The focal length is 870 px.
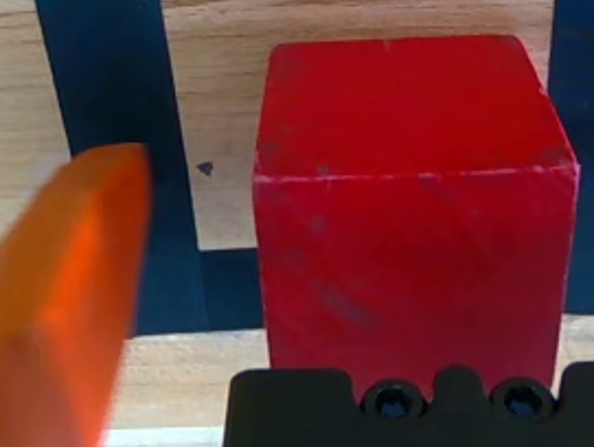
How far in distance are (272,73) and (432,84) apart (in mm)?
24

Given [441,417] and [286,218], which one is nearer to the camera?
[441,417]

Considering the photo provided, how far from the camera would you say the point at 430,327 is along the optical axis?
0.114 metres

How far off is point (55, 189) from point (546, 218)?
0.065m

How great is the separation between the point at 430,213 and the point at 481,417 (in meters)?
0.031

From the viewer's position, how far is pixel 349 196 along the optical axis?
0.336ft

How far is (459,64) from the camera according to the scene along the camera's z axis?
0.125m

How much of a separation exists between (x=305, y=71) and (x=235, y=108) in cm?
2.3

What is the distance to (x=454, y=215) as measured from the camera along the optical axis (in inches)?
4.07

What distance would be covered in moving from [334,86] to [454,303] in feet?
0.111

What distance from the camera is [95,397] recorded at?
0.372ft

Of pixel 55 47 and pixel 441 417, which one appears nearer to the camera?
pixel 441 417

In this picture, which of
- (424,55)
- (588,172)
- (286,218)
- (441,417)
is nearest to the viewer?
(441,417)

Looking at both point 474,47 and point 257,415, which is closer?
point 257,415

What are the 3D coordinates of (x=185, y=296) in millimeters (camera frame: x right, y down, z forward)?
(-21, 14, 169)

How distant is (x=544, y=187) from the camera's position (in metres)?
0.100

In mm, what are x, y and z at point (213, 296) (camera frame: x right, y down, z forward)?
(-16, 14, 169)

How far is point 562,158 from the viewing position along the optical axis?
10.0 centimetres

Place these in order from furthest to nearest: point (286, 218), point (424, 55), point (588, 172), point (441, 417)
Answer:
point (588, 172), point (424, 55), point (286, 218), point (441, 417)

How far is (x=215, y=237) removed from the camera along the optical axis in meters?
0.161

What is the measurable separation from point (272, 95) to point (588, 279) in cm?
7.9

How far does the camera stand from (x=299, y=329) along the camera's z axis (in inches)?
4.55

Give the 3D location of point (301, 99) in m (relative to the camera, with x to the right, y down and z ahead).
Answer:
(0.001, -0.017, 0.117)
